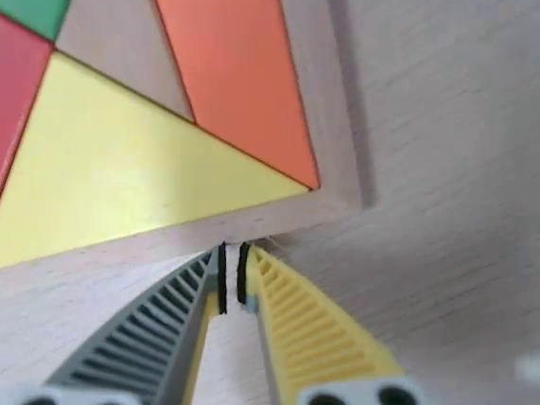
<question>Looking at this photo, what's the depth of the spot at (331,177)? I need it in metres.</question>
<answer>0.12</answer>
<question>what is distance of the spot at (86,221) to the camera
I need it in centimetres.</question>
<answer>12</answer>
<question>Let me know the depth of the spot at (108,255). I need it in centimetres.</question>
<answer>12</answer>
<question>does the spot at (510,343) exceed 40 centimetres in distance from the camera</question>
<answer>Nope</answer>
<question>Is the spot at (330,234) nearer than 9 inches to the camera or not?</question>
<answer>Yep</answer>
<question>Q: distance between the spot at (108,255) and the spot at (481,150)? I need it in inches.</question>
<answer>4</answer>
